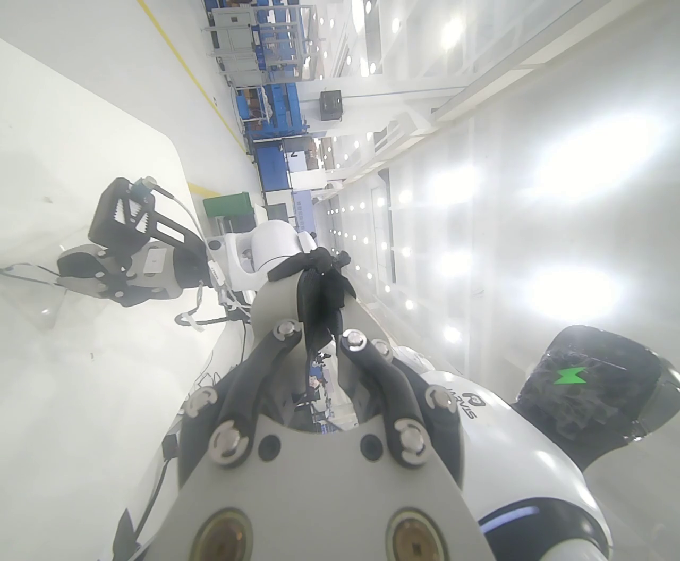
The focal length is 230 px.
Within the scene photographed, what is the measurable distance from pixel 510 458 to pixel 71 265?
0.611 meters

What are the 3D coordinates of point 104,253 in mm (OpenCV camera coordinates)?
(-260, -29, 278)

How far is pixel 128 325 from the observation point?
0.397 m

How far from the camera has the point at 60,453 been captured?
0.866ft

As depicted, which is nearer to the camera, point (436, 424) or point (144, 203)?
point (436, 424)

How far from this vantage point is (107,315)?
1.178ft

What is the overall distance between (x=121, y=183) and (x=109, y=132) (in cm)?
35.7

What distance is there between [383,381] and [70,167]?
0.512 meters

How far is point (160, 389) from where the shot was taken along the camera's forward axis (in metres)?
0.445

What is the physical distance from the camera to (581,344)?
0.462 metres

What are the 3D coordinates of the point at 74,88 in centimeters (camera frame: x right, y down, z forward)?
(-39.8, -30.0, 37.4)

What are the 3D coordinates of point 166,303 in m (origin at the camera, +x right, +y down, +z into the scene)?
(-0.348, 0.054, 0.513)

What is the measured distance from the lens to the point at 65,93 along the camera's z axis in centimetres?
35.7

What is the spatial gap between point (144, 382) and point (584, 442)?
2.498ft

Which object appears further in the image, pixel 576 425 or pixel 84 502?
pixel 576 425

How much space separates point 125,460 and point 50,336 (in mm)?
210

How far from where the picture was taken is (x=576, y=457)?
41.0 cm

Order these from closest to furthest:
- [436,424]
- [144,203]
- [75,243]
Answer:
[436,424], [144,203], [75,243]

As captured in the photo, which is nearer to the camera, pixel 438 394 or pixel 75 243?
pixel 438 394

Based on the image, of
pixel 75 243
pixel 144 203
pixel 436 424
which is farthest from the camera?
pixel 75 243

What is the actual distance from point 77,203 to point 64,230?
0.182 feet

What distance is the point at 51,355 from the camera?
274 mm

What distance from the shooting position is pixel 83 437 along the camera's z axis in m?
0.292
